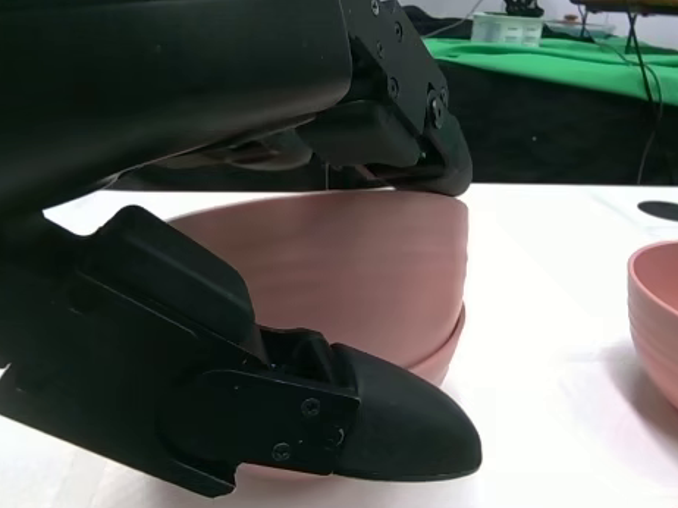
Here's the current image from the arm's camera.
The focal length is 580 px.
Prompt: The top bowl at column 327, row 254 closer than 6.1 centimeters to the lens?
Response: No

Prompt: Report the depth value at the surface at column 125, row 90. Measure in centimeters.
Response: Approximately 6.5 centimeters

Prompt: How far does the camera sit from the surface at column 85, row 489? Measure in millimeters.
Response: Approximately 206 millimeters

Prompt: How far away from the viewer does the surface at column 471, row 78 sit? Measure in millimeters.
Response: Approximately 828 millimeters

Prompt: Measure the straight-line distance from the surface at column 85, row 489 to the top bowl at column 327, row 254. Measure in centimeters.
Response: Approximately 13.3 centimeters

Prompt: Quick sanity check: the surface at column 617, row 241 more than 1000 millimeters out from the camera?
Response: No

